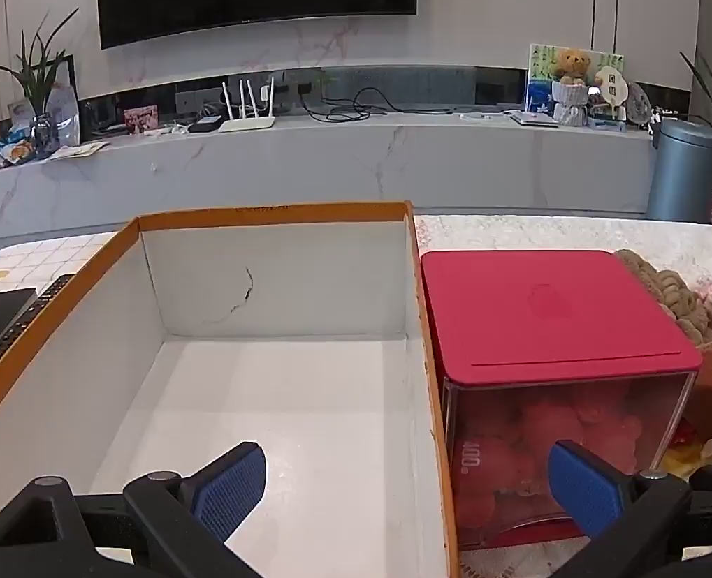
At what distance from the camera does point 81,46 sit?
1.78 m

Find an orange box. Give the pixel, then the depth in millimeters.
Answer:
(55, 306), 268 millimeters

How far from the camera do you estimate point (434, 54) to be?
5.888ft

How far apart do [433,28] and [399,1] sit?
0.19m

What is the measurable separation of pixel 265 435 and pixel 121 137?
193.6cm

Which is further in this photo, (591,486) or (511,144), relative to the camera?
(511,144)

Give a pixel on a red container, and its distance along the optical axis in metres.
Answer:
(551, 313), 0.231 metres

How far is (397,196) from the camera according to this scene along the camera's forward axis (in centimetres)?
179.9

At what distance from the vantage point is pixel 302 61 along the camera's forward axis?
1.83 meters

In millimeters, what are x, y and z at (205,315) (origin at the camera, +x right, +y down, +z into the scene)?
(-123, 21, 417)

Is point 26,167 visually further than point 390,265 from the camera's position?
Yes

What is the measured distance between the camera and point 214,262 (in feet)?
1.29

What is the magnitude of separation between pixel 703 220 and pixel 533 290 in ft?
5.76

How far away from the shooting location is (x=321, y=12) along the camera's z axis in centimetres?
165.0

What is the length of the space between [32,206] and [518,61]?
2003 mm

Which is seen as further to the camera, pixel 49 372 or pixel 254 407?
pixel 254 407

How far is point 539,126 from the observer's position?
1.69 meters

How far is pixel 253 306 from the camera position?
0.41 m

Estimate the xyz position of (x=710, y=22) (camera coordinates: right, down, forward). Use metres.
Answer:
(1.425, -1.155, 1.593)
